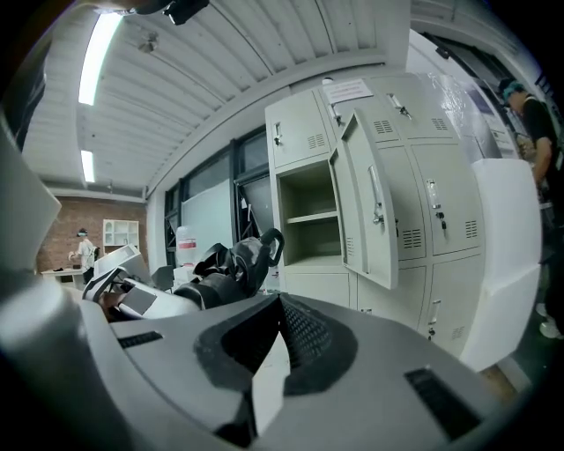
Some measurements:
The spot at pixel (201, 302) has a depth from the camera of 3 in.
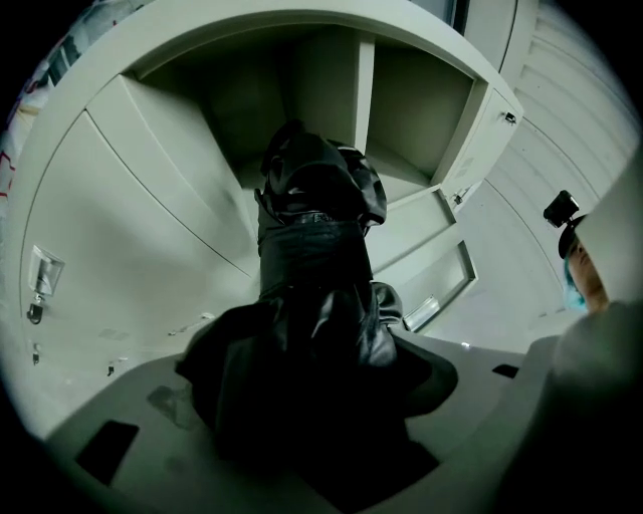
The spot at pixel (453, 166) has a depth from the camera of 9 in.
